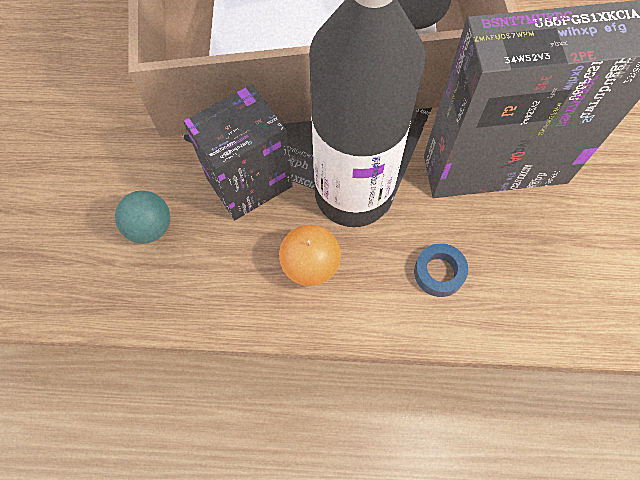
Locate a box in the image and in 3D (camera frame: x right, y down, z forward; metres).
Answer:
(533,97), at (0.179, -0.119, 0.480)

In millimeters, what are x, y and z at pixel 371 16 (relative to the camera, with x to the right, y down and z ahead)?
(34, -147, 377)

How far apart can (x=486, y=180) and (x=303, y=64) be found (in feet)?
0.755

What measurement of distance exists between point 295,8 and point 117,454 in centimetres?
90.3

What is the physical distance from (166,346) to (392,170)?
289 mm

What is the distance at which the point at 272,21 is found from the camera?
708 millimetres

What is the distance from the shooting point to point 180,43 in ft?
2.386

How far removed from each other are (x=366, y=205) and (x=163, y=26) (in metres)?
0.367

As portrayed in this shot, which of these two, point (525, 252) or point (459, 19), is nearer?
point (525, 252)

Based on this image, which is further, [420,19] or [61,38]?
[61,38]

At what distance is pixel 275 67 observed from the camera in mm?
588

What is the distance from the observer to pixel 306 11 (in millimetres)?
704

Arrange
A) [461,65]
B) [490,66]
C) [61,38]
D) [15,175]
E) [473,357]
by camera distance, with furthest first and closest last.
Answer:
1. [61,38]
2. [15,175]
3. [473,357]
4. [461,65]
5. [490,66]

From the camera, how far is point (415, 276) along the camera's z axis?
609 millimetres

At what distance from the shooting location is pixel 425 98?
672 millimetres

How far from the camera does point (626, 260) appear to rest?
617mm

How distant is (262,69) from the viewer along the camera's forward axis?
1.932ft

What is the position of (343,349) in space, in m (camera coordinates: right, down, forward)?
(0.024, 0.112, 0.585)
